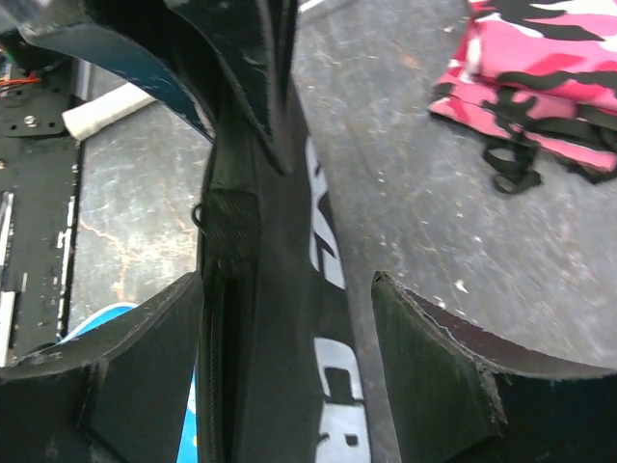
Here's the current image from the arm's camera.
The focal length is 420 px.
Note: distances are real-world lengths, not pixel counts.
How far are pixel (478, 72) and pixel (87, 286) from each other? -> They're about 41.1 cm apart.
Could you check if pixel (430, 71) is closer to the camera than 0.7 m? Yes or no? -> yes
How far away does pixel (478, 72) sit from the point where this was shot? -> I'd estimate 39.0 cm.
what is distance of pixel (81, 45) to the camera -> 11.2 cm, roughly.
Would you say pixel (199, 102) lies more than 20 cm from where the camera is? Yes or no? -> no
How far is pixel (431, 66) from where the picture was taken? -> It's roughly 42.7 cm from the lens.
